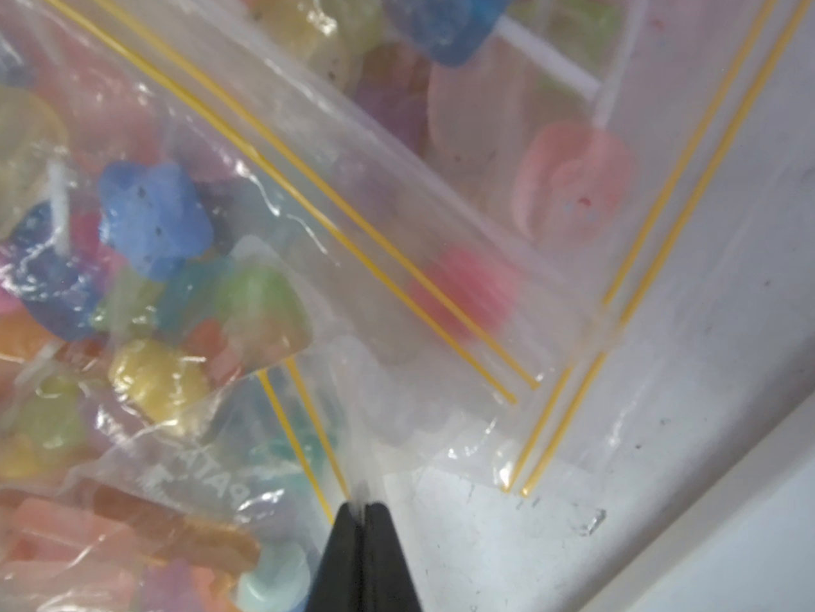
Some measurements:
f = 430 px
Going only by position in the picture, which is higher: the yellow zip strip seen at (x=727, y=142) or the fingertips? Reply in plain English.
In the picture, the yellow zip strip seen at (x=727, y=142) appears higher than the fingertips.
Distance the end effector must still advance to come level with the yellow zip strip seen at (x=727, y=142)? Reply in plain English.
Something like 2.5 cm.
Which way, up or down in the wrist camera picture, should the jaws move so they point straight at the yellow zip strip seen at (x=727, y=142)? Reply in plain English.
Up, in the camera frame.
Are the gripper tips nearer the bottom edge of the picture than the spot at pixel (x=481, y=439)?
Yes.
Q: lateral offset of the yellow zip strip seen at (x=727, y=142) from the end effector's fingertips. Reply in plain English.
Around 7.0 cm right.
